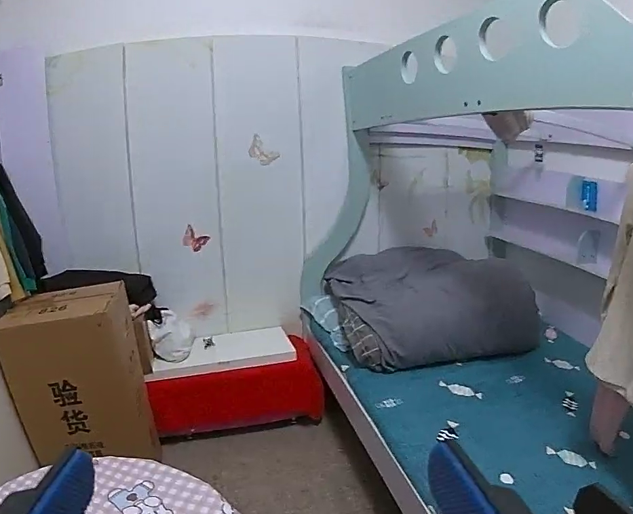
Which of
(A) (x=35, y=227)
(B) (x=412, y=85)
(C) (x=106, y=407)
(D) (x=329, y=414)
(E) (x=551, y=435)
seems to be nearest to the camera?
(E) (x=551, y=435)

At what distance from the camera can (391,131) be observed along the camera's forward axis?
203.8 centimetres

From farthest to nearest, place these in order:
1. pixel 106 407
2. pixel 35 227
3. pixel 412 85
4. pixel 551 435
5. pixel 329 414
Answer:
pixel 329 414
pixel 35 227
pixel 412 85
pixel 106 407
pixel 551 435

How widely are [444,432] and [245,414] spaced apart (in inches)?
36.98

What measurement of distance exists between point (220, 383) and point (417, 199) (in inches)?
53.40

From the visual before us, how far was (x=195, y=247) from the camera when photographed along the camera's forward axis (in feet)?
6.254

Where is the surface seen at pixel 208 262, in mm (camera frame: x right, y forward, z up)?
(-509, 1939, -21)

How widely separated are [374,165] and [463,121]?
22.88 inches

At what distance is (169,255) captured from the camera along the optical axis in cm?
187.7

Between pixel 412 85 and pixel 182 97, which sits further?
pixel 182 97

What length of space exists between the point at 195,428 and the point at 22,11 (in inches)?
87.87

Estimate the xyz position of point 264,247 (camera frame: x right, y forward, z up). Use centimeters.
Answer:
(-24.9, 200.0, 4.5)

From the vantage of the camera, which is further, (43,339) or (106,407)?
(106,407)

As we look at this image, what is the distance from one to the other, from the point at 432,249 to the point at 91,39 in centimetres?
199.7

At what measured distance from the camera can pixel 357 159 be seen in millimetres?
2013

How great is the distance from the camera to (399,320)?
1.530 m

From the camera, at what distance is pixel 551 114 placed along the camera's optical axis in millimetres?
1205

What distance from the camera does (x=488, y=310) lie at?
5.128 ft

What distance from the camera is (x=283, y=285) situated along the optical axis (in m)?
2.065

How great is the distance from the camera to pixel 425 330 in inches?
59.70

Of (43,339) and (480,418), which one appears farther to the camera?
(480,418)

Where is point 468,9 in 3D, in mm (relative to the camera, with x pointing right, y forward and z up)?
(929, 2041, 1489)

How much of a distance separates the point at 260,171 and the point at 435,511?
157.1 cm
